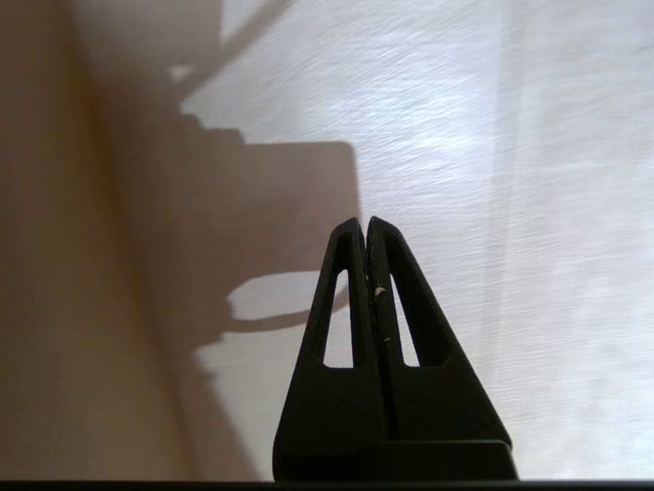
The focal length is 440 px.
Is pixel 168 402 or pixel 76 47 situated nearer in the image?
pixel 76 47

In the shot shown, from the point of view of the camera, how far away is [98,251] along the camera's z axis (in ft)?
0.606

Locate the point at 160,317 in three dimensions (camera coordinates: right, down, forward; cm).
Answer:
(-7.6, 3.3, 20.1)

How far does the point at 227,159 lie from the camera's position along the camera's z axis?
0.164 m

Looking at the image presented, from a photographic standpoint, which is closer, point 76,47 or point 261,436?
point 76,47

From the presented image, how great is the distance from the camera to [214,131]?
159 mm

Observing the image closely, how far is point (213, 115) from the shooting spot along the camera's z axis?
15.7 centimetres

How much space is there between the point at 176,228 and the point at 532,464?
23.8cm

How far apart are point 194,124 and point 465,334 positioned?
0.493 ft

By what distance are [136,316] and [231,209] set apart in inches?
2.93

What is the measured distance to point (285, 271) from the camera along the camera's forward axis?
18.5cm

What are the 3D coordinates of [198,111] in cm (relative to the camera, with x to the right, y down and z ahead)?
(-4.6, -4.8, 15.6)

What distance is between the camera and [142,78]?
0.152 m

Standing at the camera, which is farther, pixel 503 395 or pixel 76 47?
pixel 503 395

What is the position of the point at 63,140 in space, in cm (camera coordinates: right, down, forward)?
(-10.0, -4.0, 16.6)

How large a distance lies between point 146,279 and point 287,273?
64 mm

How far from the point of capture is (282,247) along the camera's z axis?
0.593 feet

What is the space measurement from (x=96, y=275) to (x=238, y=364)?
0.072 m

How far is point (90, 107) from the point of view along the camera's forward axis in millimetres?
163

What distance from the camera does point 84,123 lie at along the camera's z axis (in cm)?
16.7

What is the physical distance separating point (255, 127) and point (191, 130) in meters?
0.023
